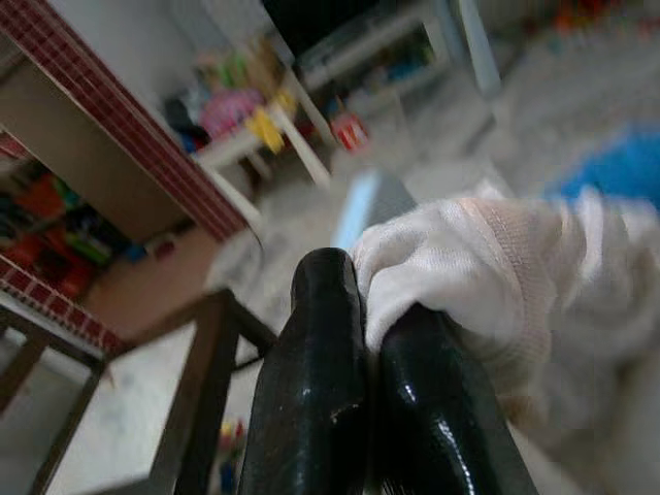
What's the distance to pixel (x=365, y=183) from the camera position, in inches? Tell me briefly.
Approximately 15.3 inches.
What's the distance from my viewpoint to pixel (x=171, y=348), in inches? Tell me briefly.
The camera is 31.5 inches from pixel (x=171, y=348).
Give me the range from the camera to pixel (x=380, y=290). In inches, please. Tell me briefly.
2.8 inches.
